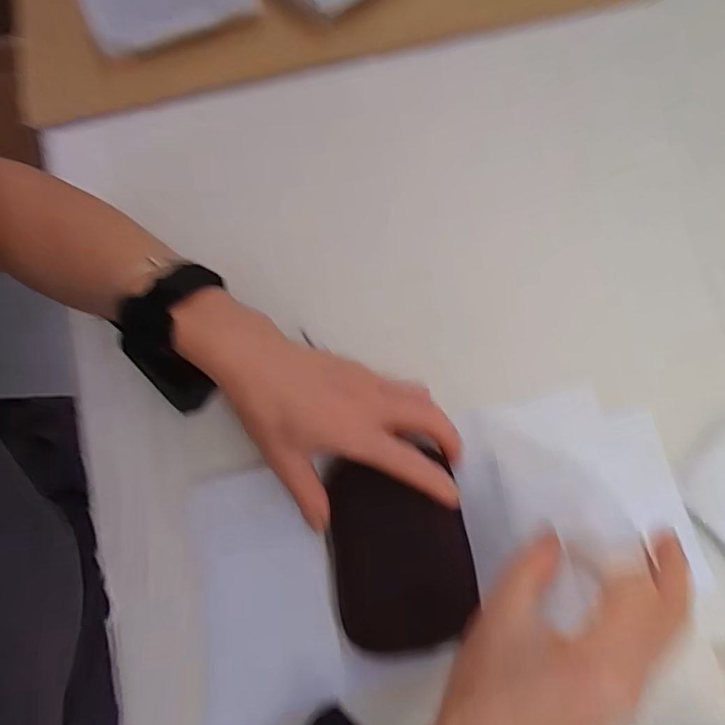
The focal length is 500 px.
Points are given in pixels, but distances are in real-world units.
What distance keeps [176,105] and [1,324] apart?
0.360 metres

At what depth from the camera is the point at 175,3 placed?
0.444 m

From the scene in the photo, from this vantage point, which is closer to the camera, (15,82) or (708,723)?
(708,723)

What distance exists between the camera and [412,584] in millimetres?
306

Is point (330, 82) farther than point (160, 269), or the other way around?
point (330, 82)

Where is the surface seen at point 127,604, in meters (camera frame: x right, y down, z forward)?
(-0.150, 0.156, 0.350)

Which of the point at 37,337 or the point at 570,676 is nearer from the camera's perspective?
the point at 570,676

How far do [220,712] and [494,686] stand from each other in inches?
7.44

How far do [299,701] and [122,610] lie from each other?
0.128 m

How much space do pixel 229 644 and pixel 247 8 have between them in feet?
1.645

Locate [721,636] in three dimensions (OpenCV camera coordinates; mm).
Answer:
(221, 167, 299)

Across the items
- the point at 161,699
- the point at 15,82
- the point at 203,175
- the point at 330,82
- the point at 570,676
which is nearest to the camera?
the point at 570,676

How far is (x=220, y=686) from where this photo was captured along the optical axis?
0.330 meters

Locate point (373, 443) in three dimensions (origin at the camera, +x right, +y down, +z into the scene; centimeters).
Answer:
(0.8, 4.7, 30.3)

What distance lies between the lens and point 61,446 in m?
0.418

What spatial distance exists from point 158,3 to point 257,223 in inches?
8.15

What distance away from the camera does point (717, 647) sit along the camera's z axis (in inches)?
11.74

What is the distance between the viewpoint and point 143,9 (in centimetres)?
45.2

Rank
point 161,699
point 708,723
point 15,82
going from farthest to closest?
point 15,82, point 161,699, point 708,723

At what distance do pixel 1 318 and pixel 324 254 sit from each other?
0.380 m

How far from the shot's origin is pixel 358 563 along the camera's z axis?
0.317 m

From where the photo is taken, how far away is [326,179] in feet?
1.667

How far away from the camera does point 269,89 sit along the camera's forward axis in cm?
43.0
